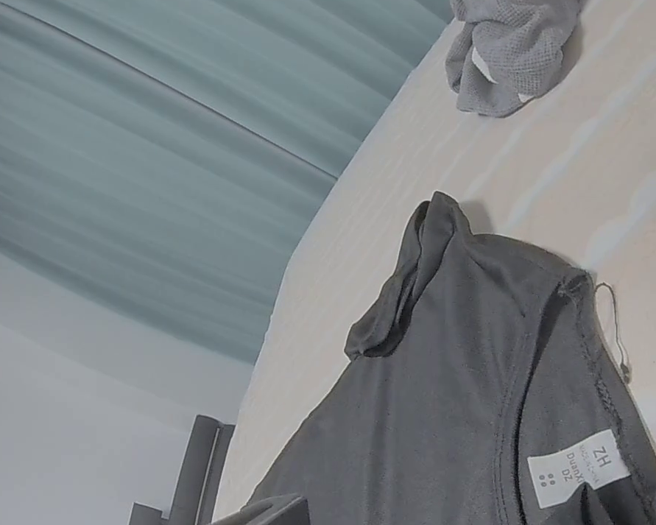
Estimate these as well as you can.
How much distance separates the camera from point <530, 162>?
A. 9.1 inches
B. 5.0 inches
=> A
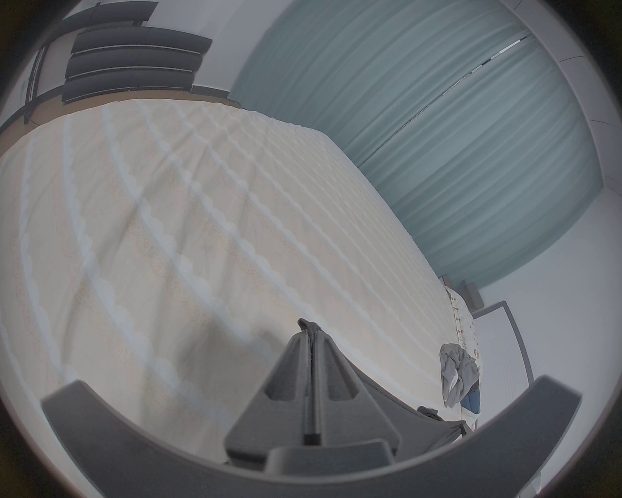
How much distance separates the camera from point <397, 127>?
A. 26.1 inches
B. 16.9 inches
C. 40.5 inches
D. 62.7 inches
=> C
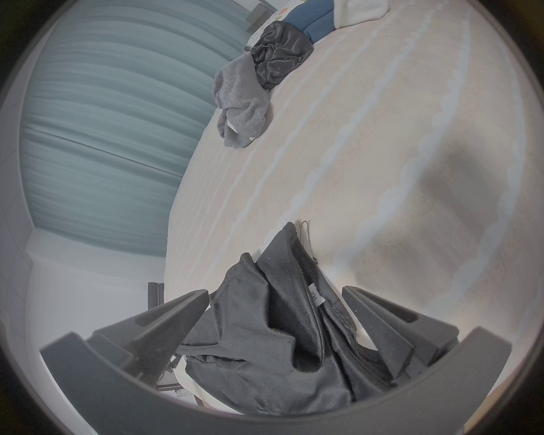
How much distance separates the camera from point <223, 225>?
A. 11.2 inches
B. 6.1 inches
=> A
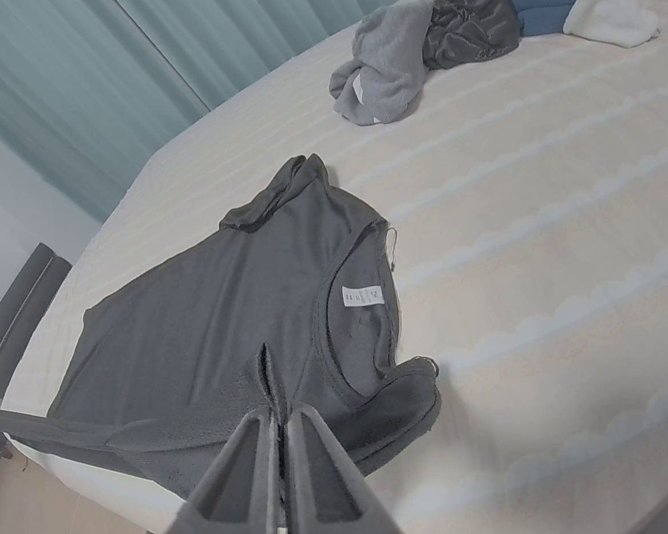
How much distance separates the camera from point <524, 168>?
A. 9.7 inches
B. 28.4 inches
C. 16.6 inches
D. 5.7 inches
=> A
